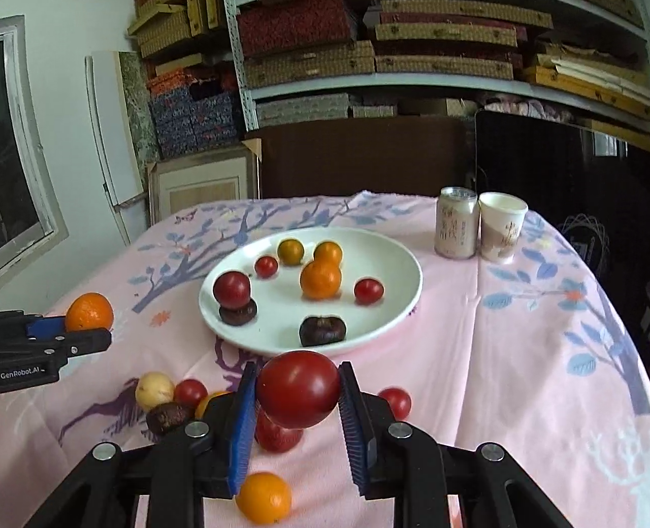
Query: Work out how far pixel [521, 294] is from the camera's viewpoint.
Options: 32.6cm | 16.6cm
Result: 32.6cm
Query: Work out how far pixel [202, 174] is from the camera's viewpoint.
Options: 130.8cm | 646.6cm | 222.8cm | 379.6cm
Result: 130.8cm
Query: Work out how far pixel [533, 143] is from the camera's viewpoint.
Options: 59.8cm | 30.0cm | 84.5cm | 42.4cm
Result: 84.5cm
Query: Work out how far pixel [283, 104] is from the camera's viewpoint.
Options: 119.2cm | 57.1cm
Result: 119.2cm
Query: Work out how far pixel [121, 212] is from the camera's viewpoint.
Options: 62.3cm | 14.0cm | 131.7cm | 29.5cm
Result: 131.7cm
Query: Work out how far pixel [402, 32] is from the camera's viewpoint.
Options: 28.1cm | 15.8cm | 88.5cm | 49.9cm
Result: 88.5cm
